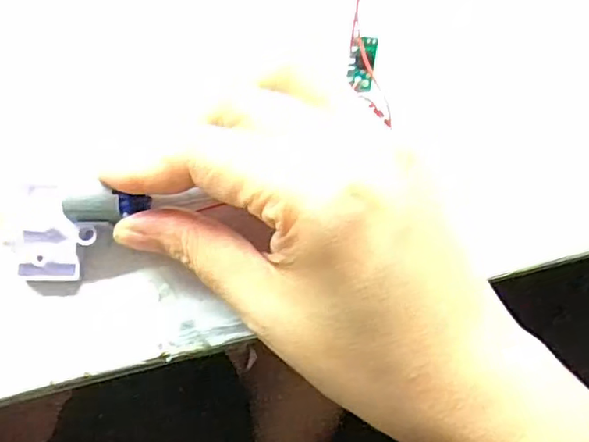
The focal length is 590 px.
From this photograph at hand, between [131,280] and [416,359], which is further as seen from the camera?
[131,280]

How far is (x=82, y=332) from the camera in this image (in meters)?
0.199

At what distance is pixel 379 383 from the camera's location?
6.17 inches

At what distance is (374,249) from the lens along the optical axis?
0.146m

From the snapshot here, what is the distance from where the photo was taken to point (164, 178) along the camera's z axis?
0.552 feet

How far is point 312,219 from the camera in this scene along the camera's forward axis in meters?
0.144

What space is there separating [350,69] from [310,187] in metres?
0.088

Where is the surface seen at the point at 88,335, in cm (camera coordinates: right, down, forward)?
(-7.0, 3.9, 19.9)

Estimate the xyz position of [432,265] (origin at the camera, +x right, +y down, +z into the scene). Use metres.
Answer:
(0.036, 0.012, 0.156)

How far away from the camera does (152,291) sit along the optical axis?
0.201 metres

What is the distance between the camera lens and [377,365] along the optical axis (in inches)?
6.06

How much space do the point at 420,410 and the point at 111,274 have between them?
111 mm

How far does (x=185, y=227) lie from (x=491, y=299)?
3.82 inches

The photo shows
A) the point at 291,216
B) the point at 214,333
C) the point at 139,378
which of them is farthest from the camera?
the point at 139,378

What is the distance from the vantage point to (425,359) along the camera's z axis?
0.154 m

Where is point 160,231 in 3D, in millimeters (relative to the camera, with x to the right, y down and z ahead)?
(-41, 3, 182)

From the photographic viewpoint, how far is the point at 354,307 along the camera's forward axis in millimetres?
149

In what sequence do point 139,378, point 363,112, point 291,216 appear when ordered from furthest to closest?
point 139,378
point 363,112
point 291,216

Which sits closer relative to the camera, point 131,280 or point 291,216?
point 291,216

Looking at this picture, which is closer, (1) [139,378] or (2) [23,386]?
(2) [23,386]

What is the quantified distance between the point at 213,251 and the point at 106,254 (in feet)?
0.169

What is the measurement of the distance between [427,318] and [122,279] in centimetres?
10.6
